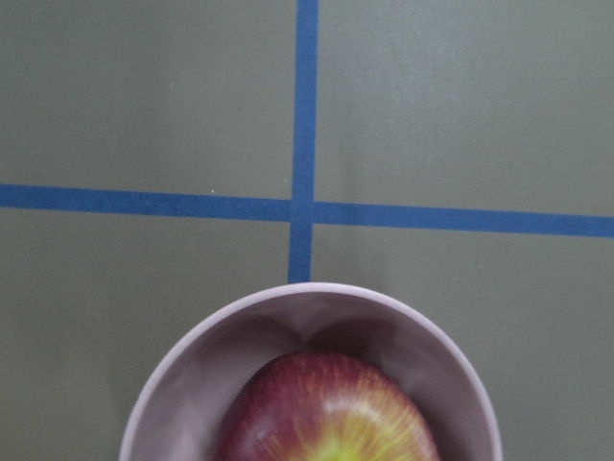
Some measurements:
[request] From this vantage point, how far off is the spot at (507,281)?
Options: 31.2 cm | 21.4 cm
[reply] 21.4 cm
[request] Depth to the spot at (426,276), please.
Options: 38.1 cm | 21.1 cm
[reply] 21.1 cm
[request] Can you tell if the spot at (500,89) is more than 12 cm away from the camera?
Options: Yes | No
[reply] Yes
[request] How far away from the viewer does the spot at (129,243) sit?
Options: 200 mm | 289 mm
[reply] 200 mm
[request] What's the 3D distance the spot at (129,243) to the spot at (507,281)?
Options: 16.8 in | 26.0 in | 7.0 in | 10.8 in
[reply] 7.0 in
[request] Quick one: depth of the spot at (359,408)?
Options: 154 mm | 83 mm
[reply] 154 mm
